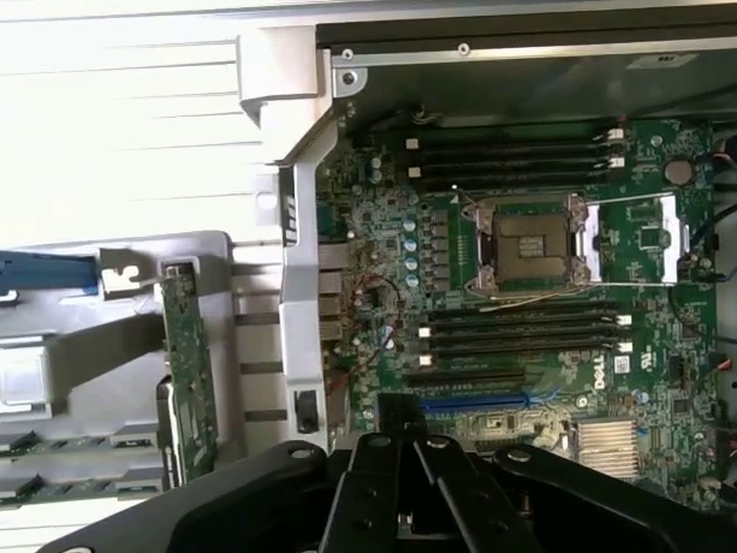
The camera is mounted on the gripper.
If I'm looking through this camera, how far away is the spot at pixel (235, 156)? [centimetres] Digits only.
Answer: 37.2
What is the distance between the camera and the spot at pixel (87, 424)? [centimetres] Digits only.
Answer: 37.0
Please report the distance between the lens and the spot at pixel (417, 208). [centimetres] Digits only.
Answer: 35.5
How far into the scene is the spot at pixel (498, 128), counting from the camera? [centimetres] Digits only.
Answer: 35.3
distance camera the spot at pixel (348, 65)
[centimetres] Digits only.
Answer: 20.3
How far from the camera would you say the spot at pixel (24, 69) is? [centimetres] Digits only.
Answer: 36.7
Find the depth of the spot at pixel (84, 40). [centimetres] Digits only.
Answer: 36.5
